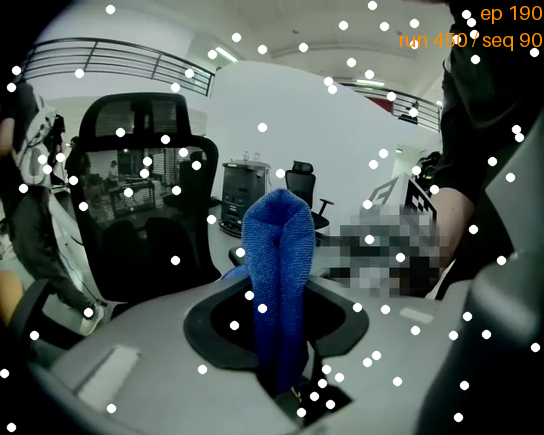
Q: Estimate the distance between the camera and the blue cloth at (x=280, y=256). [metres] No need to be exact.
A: Looks like 0.1 m.
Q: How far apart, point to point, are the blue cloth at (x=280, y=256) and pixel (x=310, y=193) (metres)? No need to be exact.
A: approx 1.8 m
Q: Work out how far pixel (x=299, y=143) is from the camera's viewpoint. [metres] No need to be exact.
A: It's about 1.8 m away.
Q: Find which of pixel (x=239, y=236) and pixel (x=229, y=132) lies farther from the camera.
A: pixel (x=229, y=132)
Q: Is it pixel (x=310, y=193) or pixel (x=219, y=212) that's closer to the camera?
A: Pixel (x=310, y=193) is nearer the lens.
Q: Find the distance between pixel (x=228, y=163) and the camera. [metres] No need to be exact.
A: It's roughly 1.5 m from the lens.
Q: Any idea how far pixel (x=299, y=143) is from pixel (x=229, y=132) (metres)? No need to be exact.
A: About 1.5 m apart.
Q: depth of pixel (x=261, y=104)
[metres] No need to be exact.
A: The camera is 1.9 m from pixel (x=261, y=104).
